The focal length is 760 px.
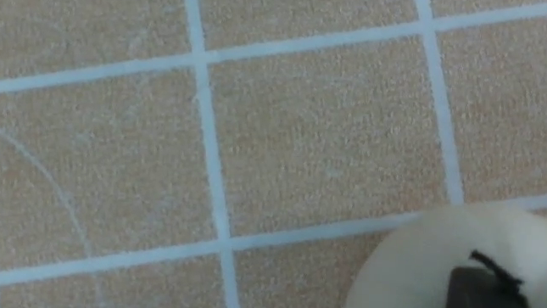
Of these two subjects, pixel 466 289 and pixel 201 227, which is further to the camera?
pixel 201 227

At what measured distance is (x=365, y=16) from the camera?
0.148 m

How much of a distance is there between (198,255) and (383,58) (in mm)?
51

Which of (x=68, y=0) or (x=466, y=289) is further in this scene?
(x=68, y=0)

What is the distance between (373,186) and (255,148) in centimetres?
2.3

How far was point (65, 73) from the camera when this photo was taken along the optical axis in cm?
14.5

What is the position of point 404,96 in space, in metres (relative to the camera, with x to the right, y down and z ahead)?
(0.025, -0.011, 0.146)

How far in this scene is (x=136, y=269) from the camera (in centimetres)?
14.2

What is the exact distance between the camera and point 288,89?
14.6 cm

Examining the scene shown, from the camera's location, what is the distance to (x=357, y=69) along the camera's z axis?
14.7 cm

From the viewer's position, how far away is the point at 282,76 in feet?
0.479

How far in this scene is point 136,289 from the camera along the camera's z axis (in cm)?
14.2

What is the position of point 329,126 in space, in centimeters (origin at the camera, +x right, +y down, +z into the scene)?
(1.1, -0.5, 14.5)

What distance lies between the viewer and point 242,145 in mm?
145

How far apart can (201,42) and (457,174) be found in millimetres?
55

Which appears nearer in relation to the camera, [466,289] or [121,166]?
[466,289]

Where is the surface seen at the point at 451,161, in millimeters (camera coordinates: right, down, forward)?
(33, 1, 146)

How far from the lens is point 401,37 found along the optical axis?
0.484 ft

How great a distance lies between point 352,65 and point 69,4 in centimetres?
5.6

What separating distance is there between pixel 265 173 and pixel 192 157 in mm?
14

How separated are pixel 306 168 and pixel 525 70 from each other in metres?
0.046
